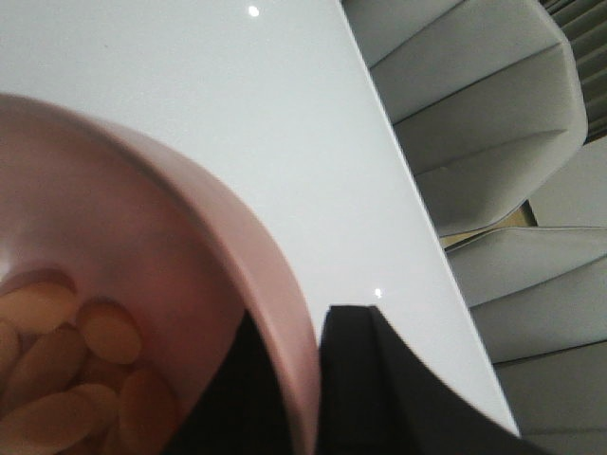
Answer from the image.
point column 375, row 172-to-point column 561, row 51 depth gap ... 20.9 cm
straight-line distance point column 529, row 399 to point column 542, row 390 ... 2.9 cm
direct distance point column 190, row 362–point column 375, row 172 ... 46.0 cm
